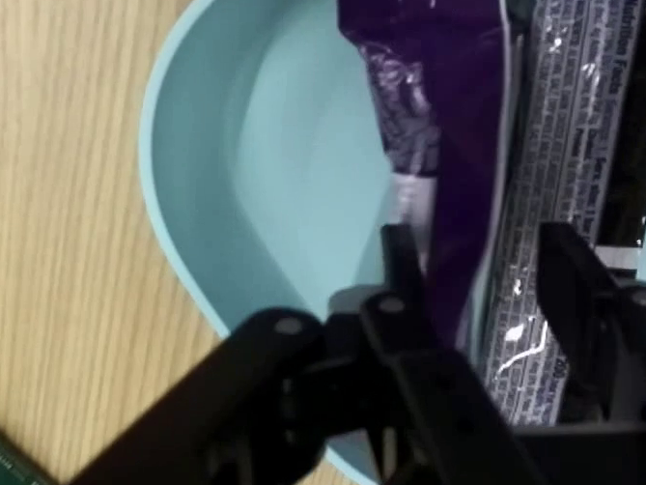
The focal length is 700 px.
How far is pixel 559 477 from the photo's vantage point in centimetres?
8.8

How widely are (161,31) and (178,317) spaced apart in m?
0.096

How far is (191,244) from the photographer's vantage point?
20.7 centimetres

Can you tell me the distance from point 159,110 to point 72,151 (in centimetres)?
5.5

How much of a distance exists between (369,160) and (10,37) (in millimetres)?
118

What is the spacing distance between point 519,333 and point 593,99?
0.225ft

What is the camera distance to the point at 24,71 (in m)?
0.222

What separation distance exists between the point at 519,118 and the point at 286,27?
7.1cm

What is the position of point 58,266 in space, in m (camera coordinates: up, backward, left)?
(-0.008, -0.247, 0.091)

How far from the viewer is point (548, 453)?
0.091 metres

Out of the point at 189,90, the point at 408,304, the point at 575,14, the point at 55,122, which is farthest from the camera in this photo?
the point at 55,122

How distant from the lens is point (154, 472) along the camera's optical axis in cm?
8.9

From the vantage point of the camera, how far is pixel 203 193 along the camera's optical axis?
0.695 feet

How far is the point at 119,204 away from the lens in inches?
9.22

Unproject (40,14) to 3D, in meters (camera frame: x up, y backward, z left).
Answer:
(0.069, -0.214, 0.086)

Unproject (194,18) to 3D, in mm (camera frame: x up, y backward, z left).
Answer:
(56, -176, 32)

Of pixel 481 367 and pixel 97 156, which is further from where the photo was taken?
pixel 97 156

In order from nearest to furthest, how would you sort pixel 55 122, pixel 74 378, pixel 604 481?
1. pixel 604 481
2. pixel 55 122
3. pixel 74 378

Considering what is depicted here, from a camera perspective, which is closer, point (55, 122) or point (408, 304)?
point (408, 304)

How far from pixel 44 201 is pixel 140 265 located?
0.038 metres

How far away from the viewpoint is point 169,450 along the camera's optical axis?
0.093 m

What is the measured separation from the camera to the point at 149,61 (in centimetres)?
21.4

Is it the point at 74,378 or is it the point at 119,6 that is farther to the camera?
the point at 74,378
